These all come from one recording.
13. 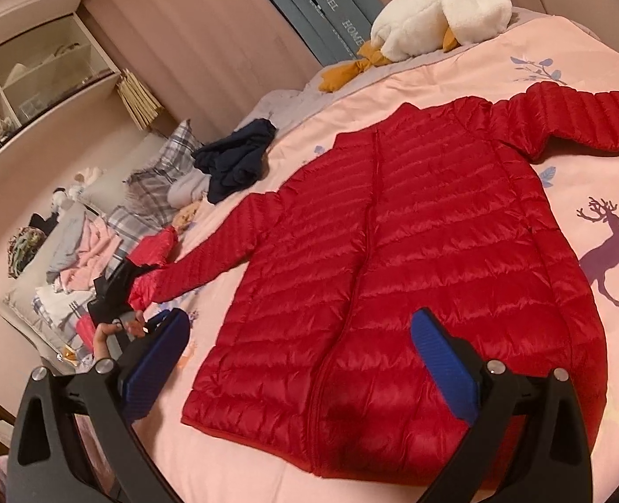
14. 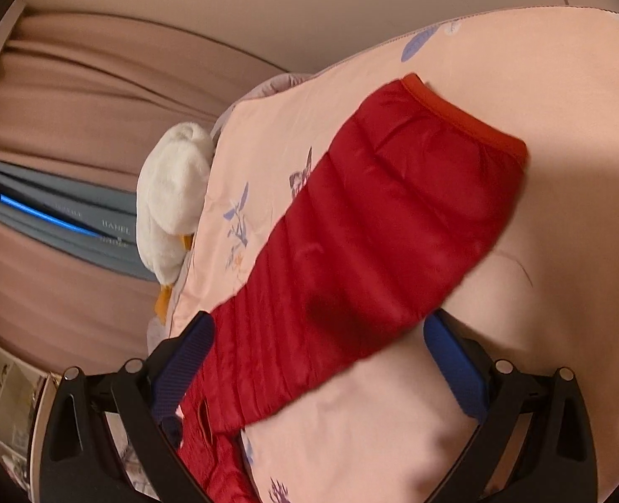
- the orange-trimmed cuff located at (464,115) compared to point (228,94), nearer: orange-trimmed cuff located at (464,115)
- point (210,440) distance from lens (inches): 10
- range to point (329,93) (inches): 9
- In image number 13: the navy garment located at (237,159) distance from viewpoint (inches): 31
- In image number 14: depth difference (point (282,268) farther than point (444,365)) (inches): 4
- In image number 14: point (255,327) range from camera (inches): 8
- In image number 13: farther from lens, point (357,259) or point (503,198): point (357,259)
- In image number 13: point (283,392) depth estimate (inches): 8
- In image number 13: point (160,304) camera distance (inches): 24
